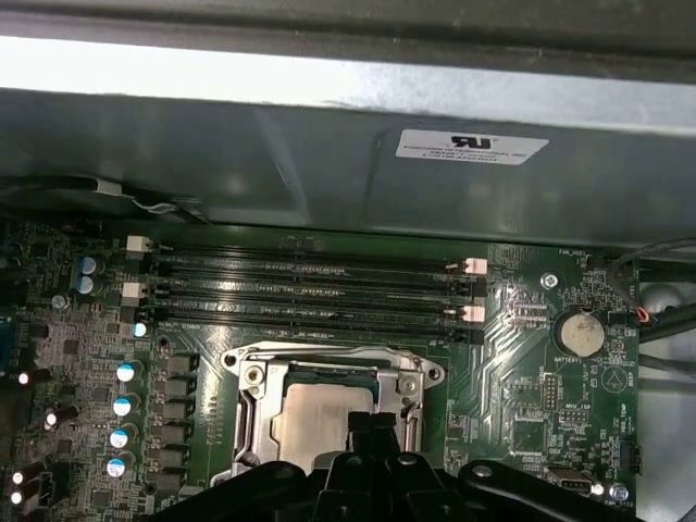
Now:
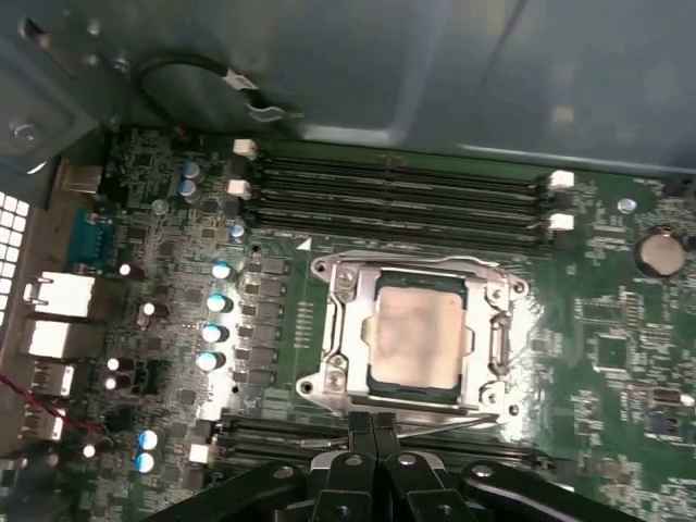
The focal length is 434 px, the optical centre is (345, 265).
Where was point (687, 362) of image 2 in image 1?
[604, 442]
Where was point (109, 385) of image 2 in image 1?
[15, 500]
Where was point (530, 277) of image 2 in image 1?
[446, 362]
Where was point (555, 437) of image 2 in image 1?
out of view
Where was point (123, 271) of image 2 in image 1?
[22, 380]
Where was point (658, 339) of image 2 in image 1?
[575, 420]
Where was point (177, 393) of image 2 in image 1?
[91, 495]
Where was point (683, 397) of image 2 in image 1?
[593, 488]
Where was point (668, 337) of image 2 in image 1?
[585, 417]
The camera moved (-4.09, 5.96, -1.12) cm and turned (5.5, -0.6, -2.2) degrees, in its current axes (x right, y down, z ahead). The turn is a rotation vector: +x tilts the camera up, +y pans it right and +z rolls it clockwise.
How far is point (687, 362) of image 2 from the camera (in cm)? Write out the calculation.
Same point in image 1: (604, 442)
Lens distortion: small
Without the rotation = (604, 442) rotated by (-5.5, 0.6, 2.2) degrees = (614, 505)
Parallax in y = 505 - 362 = 143 px
Pixels from centre = 505 - 265 = 240 px
Depth = (focal length * move down - pixels from centre * move ahead) / parallax = (434 * 5.96 - 240 * (-1.12)) / 143 = (2586.64 - (-268.8)) / 143 = 2855.44 / 143 = 20.0 cm
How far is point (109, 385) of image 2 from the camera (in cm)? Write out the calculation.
Same point in image 1: (15, 500)
Lens distortion: small
Without the rotation = (15, 500) rotated by (-5.5, 0.6, 2.2) degrees = (-7, 541)
Parallax in y = 541 - 385 = 156 px
Pixels from centre = 541 - 265 = 276 px
Depth = (focal length * move down - pixels from centre * move ahead) / parallax = (434 * 5.96 - 276 * (-1.12)) / 156 = (2586.64 - (-309.12)) / 156 = 2895.76 / 156 = 18.6 cm
